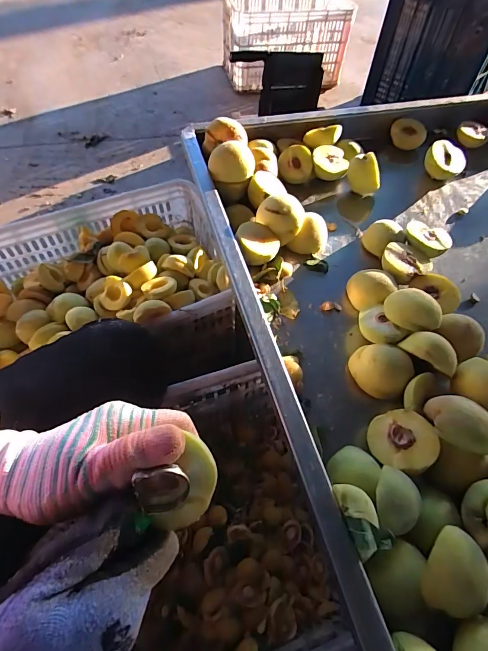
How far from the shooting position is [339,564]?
0.275m

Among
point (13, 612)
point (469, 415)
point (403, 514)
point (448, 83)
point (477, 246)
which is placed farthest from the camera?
point (448, 83)

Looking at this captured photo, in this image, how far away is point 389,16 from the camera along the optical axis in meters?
1.075

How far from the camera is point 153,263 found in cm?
67.9

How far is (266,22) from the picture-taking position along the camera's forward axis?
1416 millimetres

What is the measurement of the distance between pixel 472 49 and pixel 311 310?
0.989m

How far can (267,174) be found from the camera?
1.830 ft

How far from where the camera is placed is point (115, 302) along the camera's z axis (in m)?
0.663

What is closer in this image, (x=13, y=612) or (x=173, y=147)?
(x=13, y=612)

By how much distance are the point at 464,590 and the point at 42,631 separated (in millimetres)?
287

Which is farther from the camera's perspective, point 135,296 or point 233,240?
point 135,296

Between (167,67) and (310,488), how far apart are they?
2098mm

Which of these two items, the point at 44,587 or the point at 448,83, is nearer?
the point at 44,587

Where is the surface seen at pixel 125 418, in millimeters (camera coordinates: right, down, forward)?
(-77, 61, 236)

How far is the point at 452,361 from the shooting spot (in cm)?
37.9

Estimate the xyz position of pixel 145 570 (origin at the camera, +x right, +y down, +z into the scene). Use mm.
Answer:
(-55, 138, 205)

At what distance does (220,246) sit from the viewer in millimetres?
455

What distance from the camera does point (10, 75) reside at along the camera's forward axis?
166.8 centimetres

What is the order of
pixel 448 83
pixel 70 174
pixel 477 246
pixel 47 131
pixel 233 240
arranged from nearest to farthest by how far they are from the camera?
pixel 233 240 < pixel 477 246 < pixel 448 83 < pixel 70 174 < pixel 47 131

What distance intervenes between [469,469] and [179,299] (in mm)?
465

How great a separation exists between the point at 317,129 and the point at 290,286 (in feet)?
1.032

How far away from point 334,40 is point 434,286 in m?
1.550

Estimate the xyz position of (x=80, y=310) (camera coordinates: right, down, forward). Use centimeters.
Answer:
(-29.5, -2.7, 65.5)
